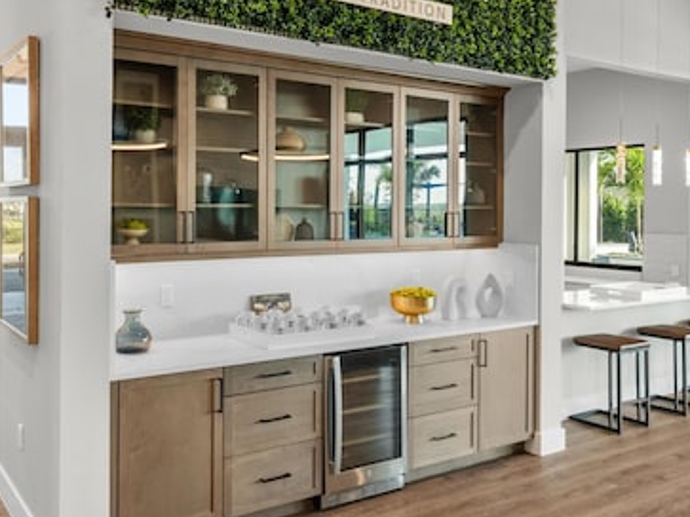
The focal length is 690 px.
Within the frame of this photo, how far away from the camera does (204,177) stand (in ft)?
11.3

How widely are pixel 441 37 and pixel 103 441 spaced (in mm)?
2740

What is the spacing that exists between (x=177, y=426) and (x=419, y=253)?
216cm

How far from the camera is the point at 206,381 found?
3125mm

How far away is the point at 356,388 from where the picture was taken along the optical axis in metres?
3.68

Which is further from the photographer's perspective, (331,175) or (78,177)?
(331,175)

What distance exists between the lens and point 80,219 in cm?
270

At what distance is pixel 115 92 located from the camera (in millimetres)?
3115

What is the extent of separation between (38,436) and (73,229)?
100 centimetres

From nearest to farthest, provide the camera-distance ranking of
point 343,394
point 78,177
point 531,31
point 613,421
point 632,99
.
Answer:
point 78,177 < point 343,394 < point 531,31 < point 613,421 < point 632,99

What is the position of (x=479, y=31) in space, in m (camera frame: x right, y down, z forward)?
(0.78, -1.33, 4.03)

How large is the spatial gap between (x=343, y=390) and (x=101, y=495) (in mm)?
1293

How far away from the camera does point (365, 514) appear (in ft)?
11.9

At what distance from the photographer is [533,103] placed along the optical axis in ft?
14.8

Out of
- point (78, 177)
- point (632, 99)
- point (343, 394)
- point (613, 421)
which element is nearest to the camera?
point (78, 177)

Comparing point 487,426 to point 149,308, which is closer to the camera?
point 149,308

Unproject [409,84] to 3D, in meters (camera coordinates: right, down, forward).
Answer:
(0.39, -1.08, 4.25)

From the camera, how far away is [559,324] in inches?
186

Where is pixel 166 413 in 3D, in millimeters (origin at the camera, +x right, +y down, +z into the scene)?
(-790, 679, 3015)

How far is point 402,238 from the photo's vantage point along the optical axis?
14.1 feet

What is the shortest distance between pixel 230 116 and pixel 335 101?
680 millimetres

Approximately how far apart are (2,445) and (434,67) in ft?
10.6

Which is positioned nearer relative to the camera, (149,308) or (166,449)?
(166,449)
